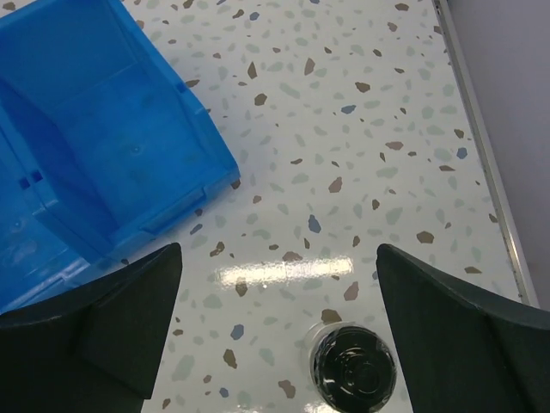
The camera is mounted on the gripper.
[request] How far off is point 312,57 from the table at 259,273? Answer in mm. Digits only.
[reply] 289
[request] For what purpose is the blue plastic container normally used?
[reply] It is normally used for holding and organising items.
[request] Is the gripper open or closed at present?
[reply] The gripper is open, with a wide gap between its two fingers.
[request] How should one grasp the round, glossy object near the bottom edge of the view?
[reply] Gently, by its sides.
